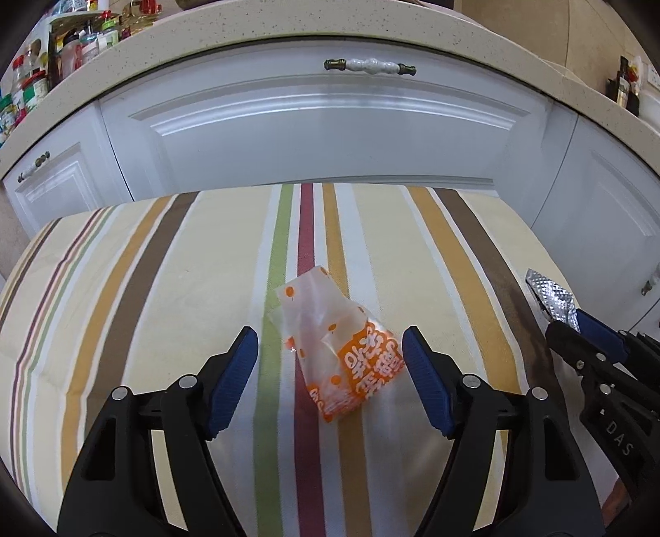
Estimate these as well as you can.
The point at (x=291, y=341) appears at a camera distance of 0.137 m.
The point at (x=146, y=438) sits 0.052 m from the camera.
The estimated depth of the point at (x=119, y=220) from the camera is 0.221 m.
